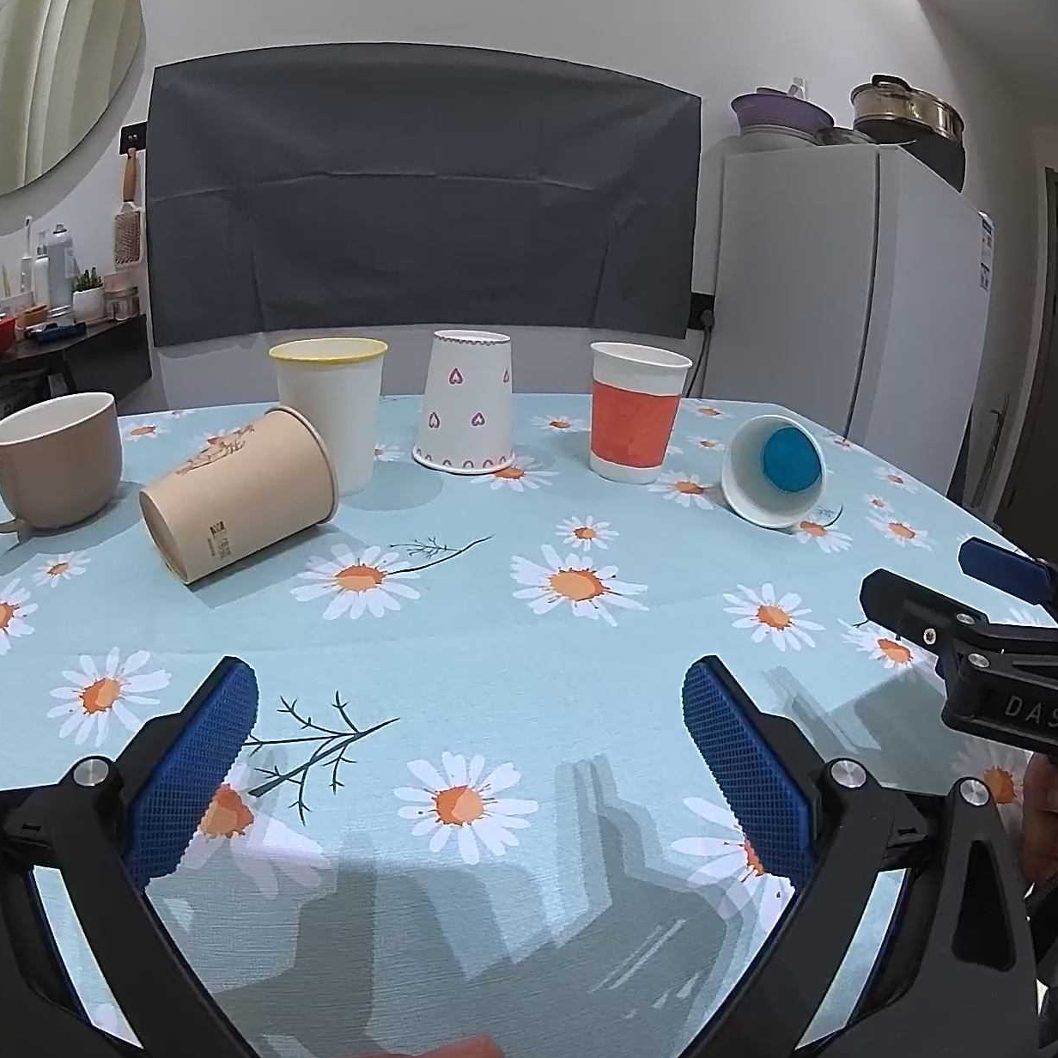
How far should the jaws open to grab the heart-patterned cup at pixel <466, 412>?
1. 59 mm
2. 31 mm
1

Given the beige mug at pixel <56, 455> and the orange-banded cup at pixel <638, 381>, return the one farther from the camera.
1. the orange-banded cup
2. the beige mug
1

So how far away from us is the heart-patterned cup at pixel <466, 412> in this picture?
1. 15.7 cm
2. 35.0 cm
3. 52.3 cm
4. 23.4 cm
2

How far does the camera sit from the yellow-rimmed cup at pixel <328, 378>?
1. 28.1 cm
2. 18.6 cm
1

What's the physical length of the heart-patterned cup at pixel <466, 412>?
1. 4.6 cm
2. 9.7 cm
2

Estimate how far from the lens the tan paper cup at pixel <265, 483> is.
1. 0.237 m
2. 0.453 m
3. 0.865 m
1

